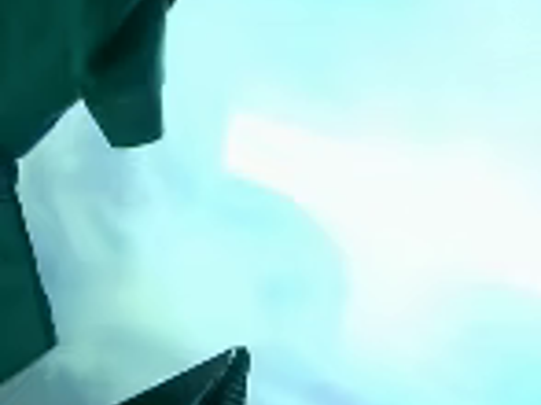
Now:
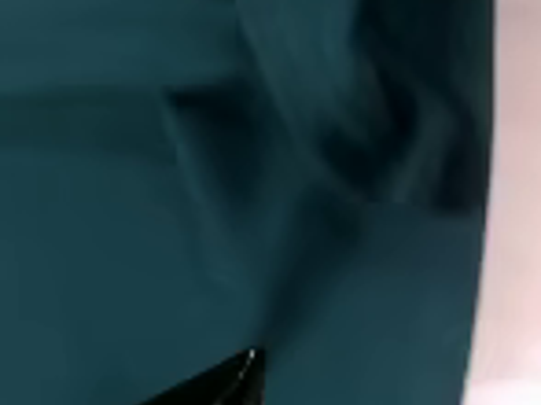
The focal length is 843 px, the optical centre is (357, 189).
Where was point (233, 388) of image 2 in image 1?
on the gripper
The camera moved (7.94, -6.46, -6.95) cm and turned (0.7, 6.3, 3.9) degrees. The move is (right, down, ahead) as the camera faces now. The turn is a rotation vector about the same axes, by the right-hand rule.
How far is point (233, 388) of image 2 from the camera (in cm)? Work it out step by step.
Match in image 1: it moves with the camera, so can't triangulate
Depth ≈ 16.9 cm
